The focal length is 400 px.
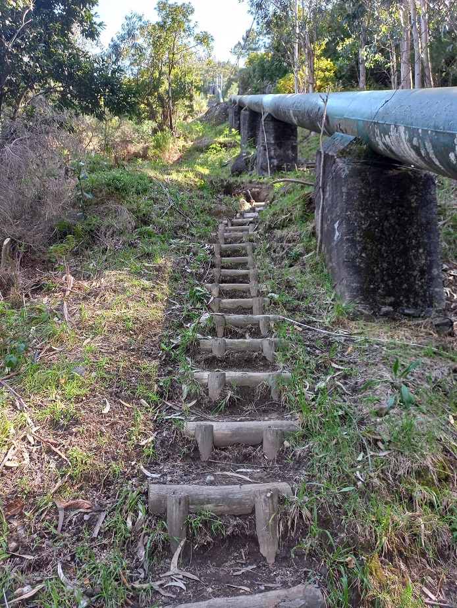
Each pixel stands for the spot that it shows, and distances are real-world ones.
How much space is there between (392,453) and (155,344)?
6.94 ft

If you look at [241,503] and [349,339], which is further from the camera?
[349,339]

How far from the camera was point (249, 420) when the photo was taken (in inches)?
115

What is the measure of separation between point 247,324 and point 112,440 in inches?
71.1

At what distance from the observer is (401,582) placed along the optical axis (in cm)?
194

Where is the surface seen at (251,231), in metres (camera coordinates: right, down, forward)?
(0.36, -1.13, 6.21)

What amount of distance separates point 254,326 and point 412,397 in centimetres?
182

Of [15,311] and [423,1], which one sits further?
[423,1]

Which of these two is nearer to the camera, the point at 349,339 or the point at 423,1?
the point at 349,339

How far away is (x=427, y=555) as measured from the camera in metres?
2.06

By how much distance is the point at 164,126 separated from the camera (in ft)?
56.7

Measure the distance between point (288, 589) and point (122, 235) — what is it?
4.48 m

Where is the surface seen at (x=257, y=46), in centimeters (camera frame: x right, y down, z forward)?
(147, -1292, 2020)

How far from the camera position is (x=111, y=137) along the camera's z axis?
456 inches

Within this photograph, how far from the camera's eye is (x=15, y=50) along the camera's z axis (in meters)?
7.73

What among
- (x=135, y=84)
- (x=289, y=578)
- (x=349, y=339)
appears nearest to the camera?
(x=289, y=578)

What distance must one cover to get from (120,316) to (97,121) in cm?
799

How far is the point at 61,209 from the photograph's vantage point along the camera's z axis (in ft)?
17.0

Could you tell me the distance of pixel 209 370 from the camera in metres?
3.41

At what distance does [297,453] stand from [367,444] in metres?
0.45

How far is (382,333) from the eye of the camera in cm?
351

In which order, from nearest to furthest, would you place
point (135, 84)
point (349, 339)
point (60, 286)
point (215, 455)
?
point (215, 455) < point (349, 339) < point (60, 286) < point (135, 84)

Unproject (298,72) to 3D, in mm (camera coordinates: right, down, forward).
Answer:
(2983, -9861, 17125)
